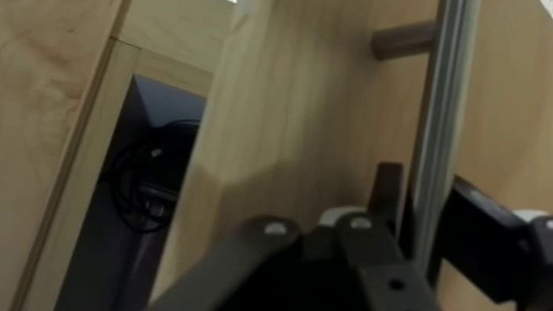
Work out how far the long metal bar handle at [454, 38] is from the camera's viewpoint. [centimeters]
15.0
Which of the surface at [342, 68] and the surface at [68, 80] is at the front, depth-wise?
surface at [342, 68]
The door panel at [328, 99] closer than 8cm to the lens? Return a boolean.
false
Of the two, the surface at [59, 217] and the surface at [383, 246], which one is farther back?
surface at [59, 217]
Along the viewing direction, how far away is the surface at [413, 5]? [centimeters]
20.1
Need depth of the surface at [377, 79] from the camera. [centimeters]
18.6
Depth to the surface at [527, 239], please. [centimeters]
12.1
